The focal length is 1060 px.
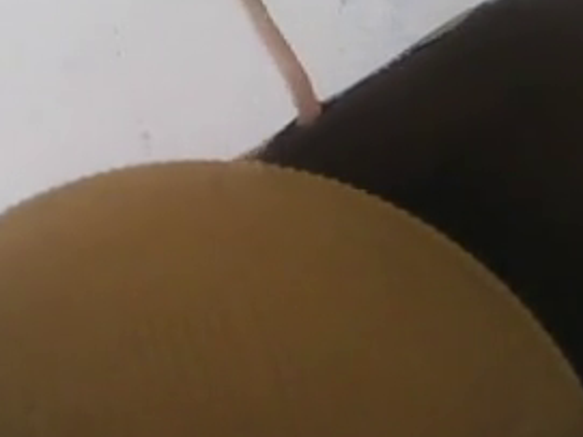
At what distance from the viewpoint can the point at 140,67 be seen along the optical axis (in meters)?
0.466

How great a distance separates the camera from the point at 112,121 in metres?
0.459

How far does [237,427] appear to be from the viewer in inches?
3.49

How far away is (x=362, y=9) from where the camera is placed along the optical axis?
1.591ft

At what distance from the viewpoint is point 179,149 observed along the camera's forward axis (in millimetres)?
460

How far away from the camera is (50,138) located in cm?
45.3

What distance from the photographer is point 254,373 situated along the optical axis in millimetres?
91

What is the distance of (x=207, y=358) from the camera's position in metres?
0.091

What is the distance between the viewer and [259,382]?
91 millimetres
